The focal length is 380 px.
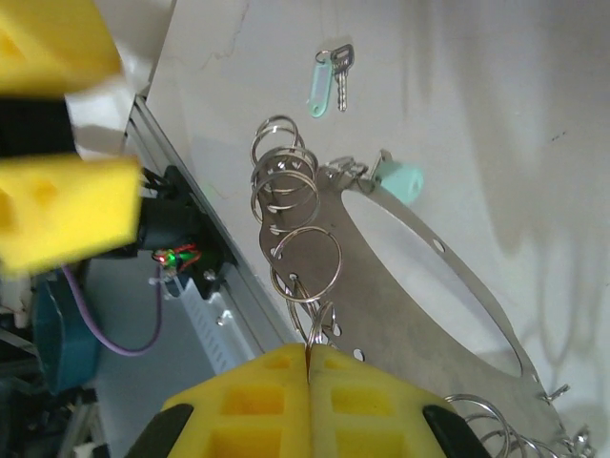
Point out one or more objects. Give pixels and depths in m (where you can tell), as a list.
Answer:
- keys (322, 84): 0.314 m
- keyring (419, 277)

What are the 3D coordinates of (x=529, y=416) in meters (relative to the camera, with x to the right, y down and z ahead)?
(0.111, 0.092, 0.181)

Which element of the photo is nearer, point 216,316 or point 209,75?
point 216,316

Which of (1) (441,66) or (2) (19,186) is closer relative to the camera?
(2) (19,186)

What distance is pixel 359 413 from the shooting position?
72mm

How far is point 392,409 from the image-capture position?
0.212ft

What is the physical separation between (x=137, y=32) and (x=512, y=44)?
563 mm

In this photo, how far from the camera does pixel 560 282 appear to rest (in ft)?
0.612

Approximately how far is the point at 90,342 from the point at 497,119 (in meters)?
0.734

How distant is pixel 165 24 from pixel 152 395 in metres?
0.566

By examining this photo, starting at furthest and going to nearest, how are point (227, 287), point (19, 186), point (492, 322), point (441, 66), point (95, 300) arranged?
point (95, 300) → point (227, 287) → point (441, 66) → point (492, 322) → point (19, 186)

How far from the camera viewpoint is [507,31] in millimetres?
211

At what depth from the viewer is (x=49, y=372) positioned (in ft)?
2.409

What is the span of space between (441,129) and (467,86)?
2.8 cm

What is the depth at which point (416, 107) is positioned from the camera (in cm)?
25.1

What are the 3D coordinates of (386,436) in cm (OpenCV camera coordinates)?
(1.3, 3.3, 5.9)

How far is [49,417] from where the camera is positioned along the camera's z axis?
2.636 m

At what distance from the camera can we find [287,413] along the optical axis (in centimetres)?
6.2
